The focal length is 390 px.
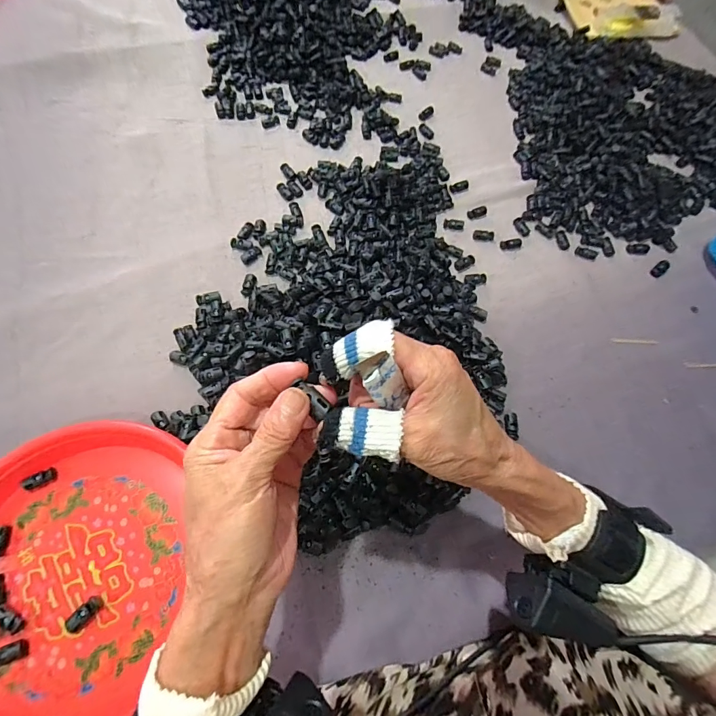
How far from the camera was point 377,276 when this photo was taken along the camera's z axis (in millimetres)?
447

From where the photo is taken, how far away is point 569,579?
0.243m

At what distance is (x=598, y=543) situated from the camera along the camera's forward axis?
235 millimetres

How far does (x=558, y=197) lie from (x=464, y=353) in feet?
1.010

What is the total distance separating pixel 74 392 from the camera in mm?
443

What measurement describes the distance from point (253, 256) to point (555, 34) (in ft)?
2.287

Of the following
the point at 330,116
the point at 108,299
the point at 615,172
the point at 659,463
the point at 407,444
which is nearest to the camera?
the point at 407,444

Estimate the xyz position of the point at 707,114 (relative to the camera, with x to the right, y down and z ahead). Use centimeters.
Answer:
(54.8, -38.2, 59.2)

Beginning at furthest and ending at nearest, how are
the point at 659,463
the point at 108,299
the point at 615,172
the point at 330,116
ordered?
the point at 330,116
the point at 615,172
the point at 108,299
the point at 659,463

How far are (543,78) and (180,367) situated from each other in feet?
2.405

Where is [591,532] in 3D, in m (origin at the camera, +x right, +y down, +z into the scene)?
(0.141, 0.105, 0.233)

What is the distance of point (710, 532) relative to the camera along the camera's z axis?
393 millimetres

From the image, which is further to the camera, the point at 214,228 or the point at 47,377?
the point at 214,228

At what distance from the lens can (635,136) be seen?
59.3 cm

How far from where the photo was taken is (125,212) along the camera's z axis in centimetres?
52.5

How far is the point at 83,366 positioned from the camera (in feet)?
1.470

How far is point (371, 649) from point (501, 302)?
0.398 meters

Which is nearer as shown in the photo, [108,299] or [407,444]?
[407,444]

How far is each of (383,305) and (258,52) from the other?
52.7cm

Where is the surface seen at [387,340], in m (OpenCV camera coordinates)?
(0.016, -0.009, 0.206)

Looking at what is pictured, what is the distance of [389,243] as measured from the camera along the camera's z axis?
1.623 ft

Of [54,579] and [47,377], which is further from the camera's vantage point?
[47,377]

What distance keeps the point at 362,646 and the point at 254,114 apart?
2.310 feet
